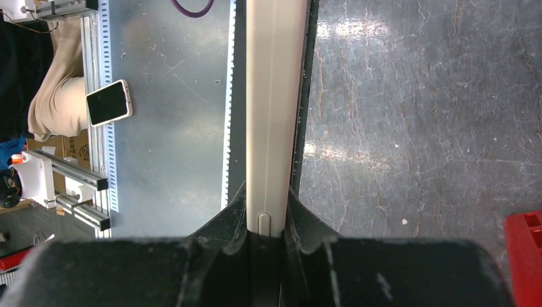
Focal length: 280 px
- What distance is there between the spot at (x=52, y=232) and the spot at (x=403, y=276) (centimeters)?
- 389.1 centimeters.
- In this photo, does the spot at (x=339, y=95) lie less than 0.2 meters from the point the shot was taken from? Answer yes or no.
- No.
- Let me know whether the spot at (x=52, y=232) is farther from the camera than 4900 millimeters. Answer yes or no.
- No.
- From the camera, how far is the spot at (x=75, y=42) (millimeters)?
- 836 millimeters.
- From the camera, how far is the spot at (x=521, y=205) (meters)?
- 0.289 meters.
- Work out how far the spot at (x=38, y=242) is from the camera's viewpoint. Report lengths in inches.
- 126.5 inches.
